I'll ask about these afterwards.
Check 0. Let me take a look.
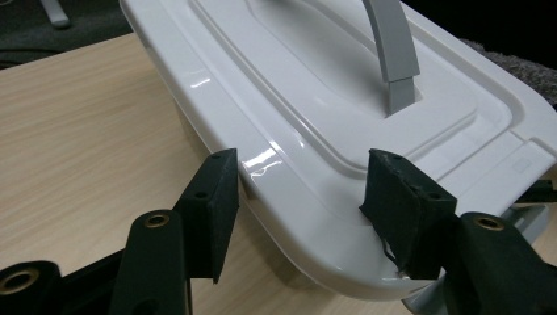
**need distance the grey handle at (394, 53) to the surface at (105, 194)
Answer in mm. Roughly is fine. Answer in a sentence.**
Taking depth into account, the grey handle at (394, 53) and the surface at (105, 194) are 238 mm apart.

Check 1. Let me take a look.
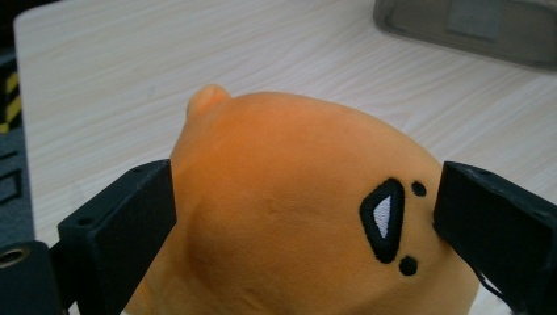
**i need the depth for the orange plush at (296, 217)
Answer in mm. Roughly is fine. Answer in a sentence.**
The distance from the camera to the orange plush at (296, 217) comes out to 88 mm.

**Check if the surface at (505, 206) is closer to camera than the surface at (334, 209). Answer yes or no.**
Yes

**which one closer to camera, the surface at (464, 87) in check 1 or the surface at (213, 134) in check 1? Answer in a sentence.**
The nearer to the camera, of the surface at (464, 87) in check 1 and the surface at (213, 134) in check 1, is the surface at (213, 134) in check 1.

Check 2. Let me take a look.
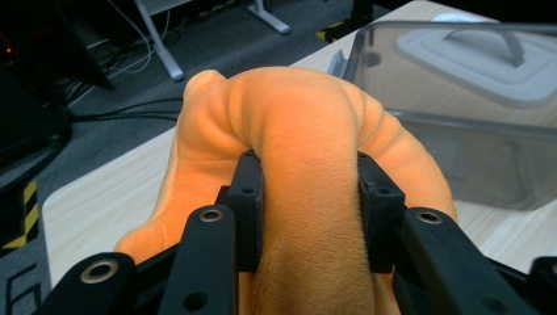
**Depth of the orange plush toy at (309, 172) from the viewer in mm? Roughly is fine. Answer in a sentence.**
In this image, the depth of the orange plush toy at (309, 172) is roughly 85 mm.

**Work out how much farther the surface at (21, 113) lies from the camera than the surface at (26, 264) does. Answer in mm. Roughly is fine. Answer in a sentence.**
Measured from the camera, the surface at (21, 113) sits behind the surface at (26, 264) by 244 mm.

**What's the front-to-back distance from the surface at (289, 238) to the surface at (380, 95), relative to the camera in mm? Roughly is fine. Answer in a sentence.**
Along the depth axis, the surface at (380, 95) lies beyond the surface at (289, 238) by 287 mm.

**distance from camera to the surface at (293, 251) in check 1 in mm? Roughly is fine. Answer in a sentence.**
In camera coordinates, the surface at (293, 251) in check 1 has a depth of 86 mm.

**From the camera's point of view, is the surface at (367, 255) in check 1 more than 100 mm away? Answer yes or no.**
No

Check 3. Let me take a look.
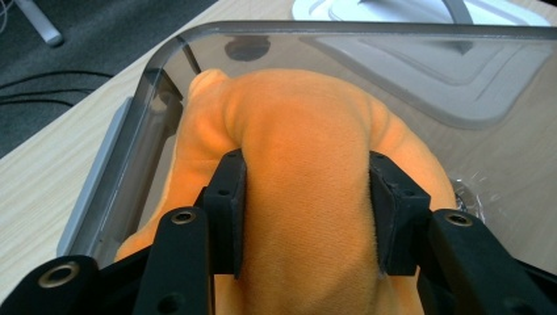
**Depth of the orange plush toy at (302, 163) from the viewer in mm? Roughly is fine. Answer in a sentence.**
Relative to the camera, the orange plush toy at (302, 163) sits at a depth of 87 mm.

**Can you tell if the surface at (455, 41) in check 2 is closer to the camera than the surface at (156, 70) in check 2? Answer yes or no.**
Yes

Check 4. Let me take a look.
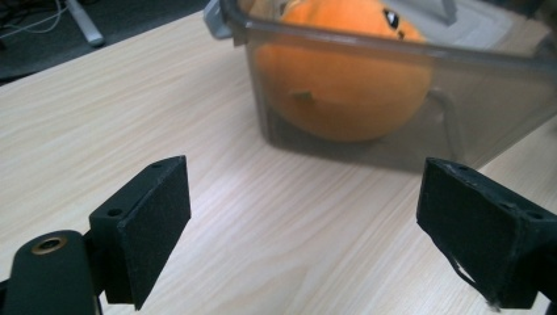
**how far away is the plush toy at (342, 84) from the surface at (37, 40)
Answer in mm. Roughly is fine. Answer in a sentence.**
Between the surface at (37, 40) and the plush toy at (342, 84), the distance is 1916 mm.

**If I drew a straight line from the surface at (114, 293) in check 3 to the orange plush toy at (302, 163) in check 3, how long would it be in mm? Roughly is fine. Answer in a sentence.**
From the surface at (114, 293) in check 3 to the orange plush toy at (302, 163) in check 3 it is 57 mm.

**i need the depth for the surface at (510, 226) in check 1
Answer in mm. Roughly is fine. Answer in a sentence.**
Along the camera's viewing axis, the surface at (510, 226) in check 1 is 64 mm out.

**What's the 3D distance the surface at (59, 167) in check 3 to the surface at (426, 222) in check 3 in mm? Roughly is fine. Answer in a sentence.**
The segment joining the surface at (59, 167) in check 3 and the surface at (426, 222) in check 3 has a length of 312 mm.

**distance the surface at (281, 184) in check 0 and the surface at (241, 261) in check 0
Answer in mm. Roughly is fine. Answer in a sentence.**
Taking depth into account, the surface at (281, 184) in check 0 and the surface at (241, 261) in check 0 are 126 mm apart.

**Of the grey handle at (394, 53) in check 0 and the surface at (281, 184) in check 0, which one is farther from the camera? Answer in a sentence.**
Between the surface at (281, 184) in check 0 and the grey handle at (394, 53) in check 0, the object deeper in the scene is the grey handle at (394, 53) in check 0.

